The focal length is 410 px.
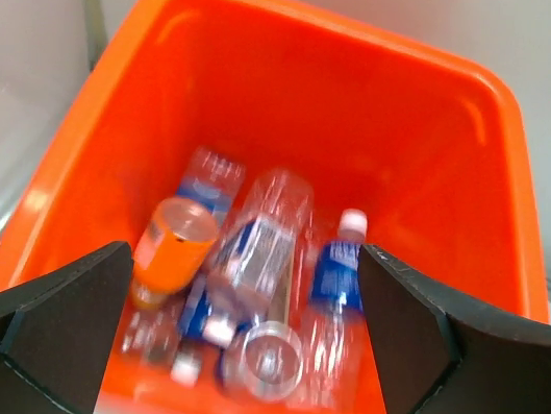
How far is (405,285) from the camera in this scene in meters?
0.103

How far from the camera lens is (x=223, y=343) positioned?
391mm

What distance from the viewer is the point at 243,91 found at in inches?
14.58

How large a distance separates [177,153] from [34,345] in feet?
1.102

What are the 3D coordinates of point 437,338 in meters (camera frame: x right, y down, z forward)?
(0.033, 0.027, 0.084)

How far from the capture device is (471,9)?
38.9cm

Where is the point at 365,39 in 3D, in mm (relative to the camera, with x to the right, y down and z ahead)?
(68, -128, 315)

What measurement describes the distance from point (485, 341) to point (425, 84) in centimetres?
30.7

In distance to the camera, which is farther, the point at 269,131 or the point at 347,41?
the point at 269,131

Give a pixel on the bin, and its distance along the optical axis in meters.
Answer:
(348, 110), 0.369 meters

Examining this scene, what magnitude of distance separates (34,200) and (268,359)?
257 mm

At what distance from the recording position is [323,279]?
0.417 metres

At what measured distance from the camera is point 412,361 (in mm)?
98

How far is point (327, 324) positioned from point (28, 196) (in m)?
0.292

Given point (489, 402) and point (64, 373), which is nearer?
point (489, 402)

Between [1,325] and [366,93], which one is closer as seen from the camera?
[1,325]

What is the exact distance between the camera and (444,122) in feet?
1.156

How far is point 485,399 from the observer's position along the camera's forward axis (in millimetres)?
67
